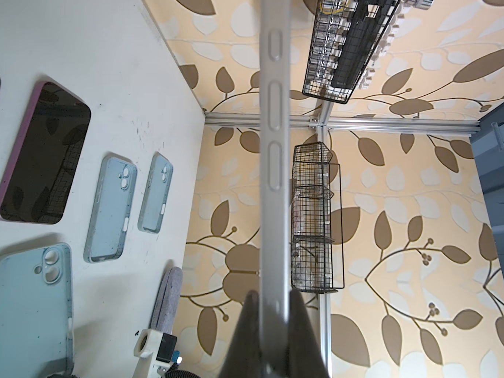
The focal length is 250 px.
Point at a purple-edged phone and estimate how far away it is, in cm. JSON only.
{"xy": [38, 176], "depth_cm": 27.2}
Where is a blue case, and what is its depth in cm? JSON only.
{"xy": [112, 201], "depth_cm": 39.7}
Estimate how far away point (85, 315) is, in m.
0.353
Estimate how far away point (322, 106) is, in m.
0.785
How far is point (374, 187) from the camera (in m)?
0.812
